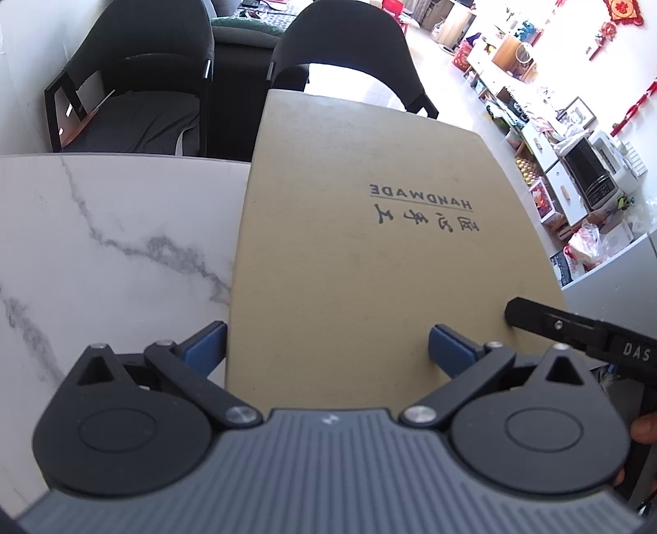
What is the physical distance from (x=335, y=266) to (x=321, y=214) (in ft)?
0.117

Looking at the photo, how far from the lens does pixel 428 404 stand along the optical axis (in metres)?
0.066

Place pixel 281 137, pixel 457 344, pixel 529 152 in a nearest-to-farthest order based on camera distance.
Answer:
pixel 457 344, pixel 281 137, pixel 529 152

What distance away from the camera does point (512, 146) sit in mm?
2293

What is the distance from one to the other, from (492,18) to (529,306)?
3735 mm

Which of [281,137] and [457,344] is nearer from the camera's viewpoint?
[457,344]

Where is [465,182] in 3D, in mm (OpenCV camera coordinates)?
(111, -59, 232)

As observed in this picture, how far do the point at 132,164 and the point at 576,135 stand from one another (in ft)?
8.037

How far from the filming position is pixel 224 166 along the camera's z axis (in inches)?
14.68

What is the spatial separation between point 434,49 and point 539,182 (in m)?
2.436

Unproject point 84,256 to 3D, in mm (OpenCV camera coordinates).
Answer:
(-278, 2, 263)

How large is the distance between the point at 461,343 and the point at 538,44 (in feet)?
11.501

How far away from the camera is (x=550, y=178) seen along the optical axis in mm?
1802

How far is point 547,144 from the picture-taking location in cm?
181.1

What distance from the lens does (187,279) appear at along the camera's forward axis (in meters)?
0.294

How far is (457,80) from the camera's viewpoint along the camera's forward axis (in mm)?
2747

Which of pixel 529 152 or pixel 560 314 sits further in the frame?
pixel 529 152

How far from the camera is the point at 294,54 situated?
810 millimetres

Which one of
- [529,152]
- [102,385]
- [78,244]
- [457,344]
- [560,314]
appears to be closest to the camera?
[102,385]

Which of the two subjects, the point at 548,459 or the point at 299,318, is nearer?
the point at 548,459

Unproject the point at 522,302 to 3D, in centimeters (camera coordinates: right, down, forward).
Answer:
(11.6, 3.0, 15.7)

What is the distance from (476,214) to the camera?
214 mm

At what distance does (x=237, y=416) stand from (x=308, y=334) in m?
0.078
